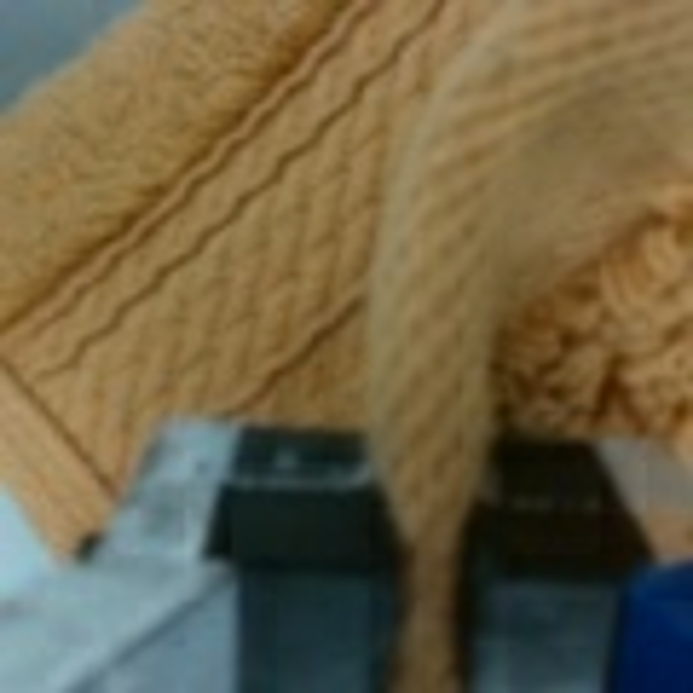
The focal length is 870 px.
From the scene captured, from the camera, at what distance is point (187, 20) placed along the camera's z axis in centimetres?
13.2
